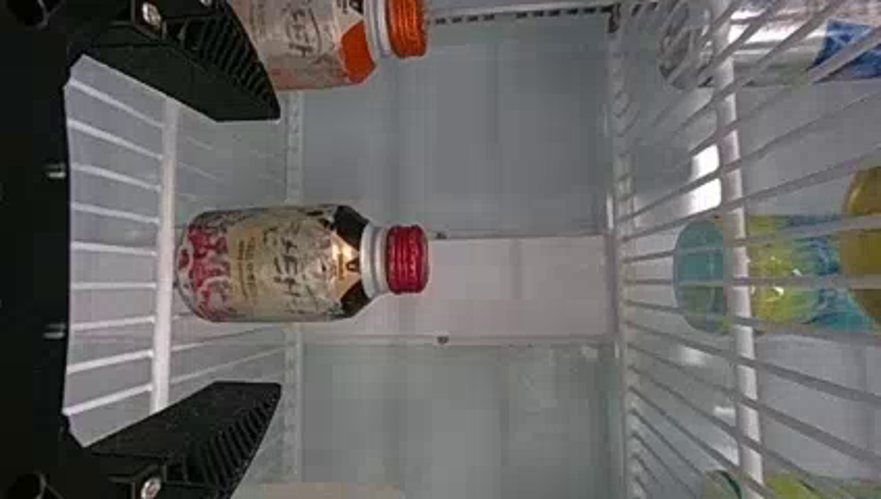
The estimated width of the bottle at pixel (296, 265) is 6 cm.
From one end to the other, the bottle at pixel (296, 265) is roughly 13 cm.
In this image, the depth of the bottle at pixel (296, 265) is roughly 22 cm.
